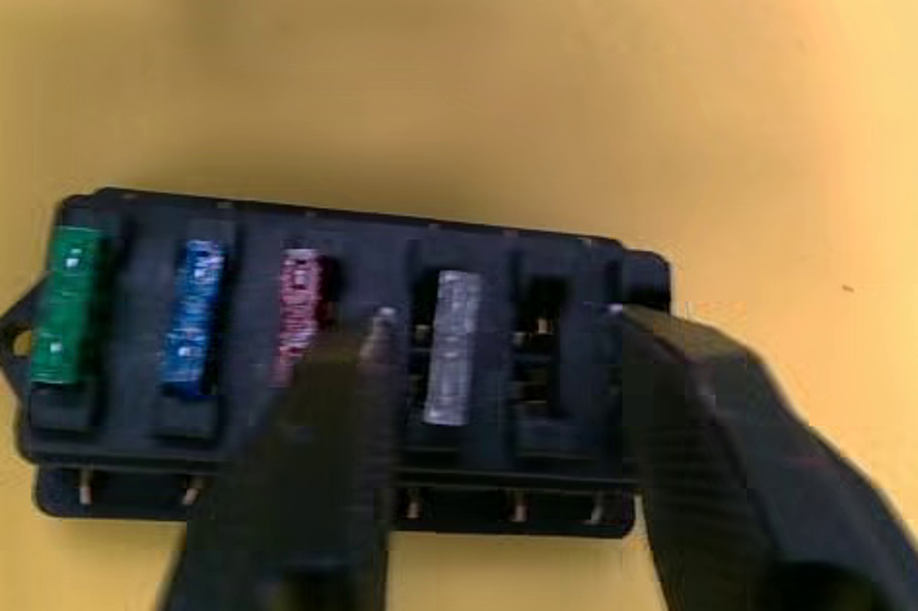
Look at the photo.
> Actual length of the green fuse near (x=70, y=288), please. Give it in m. Digits only.
0.02
> Guess how far the blue fuse near (x=187, y=347) is from the lens. Give it in m. Digits only.
0.10
> How far is the blue fuse near (x=187, y=347) from the green fuse near (x=70, y=288) (m)? Digits only.
0.02
> depth from camera for the green fuse near (x=70, y=288)
Give it in m. Digits only.
0.10
